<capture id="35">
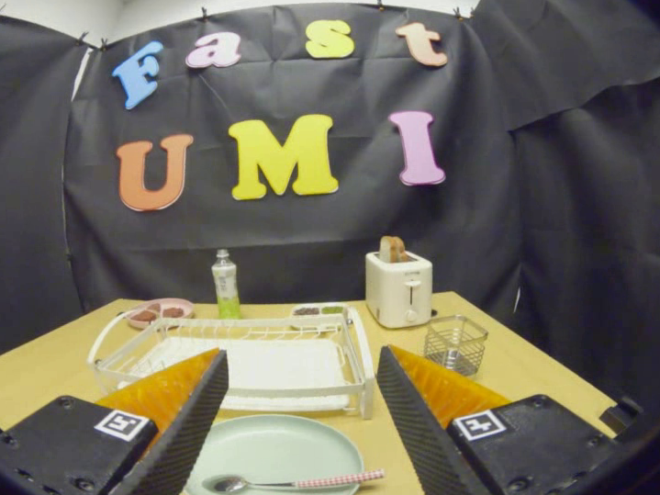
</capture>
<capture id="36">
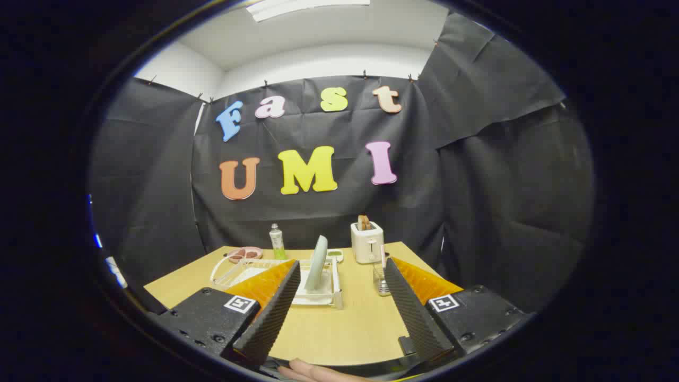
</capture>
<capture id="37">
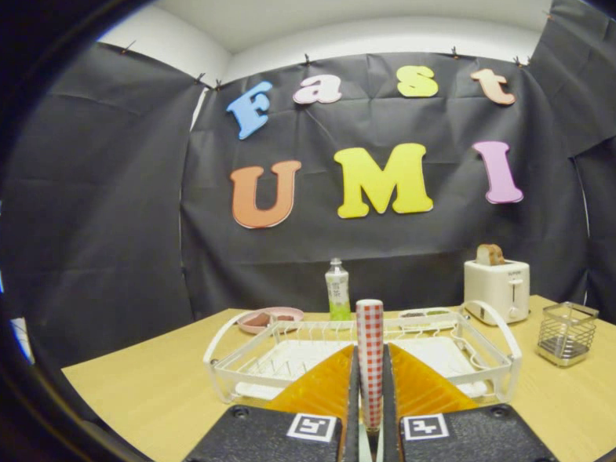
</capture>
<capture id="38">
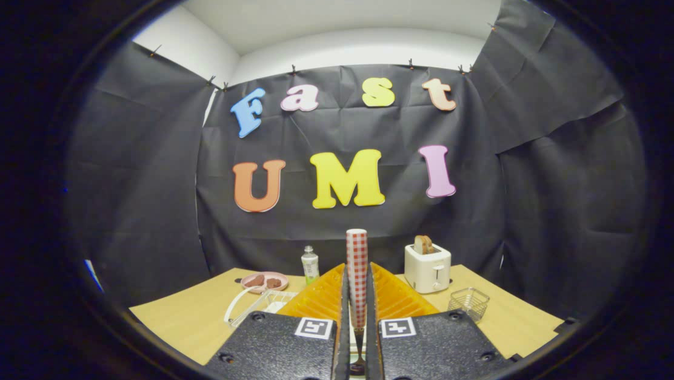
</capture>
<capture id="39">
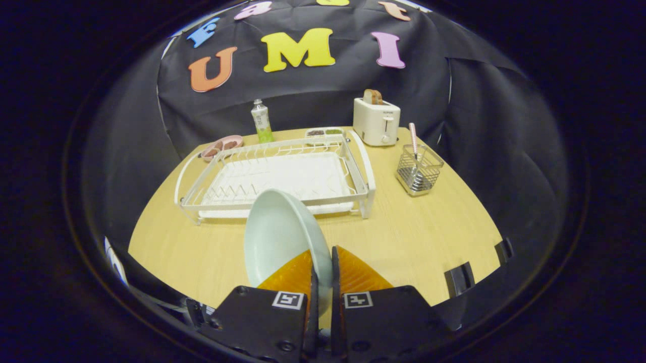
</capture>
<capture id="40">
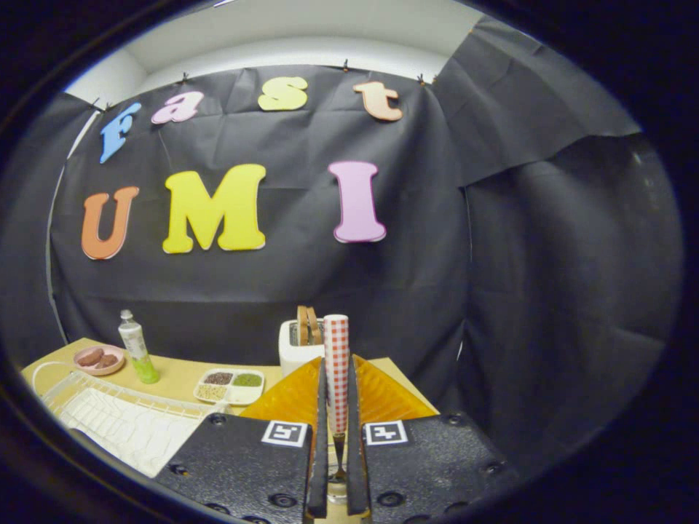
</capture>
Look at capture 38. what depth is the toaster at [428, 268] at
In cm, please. About 55.4 cm
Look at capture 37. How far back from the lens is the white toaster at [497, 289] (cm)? About 46.3 cm
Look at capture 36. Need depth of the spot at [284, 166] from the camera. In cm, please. About 102.3 cm
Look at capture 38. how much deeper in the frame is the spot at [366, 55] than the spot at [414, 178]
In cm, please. About 14.7 cm
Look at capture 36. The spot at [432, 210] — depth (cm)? About 104.3 cm
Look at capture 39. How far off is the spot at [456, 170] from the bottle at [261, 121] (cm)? About 108.4 cm
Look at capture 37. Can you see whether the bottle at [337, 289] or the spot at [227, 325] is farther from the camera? The bottle at [337, 289]
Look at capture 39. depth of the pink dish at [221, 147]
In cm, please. About 65.5 cm
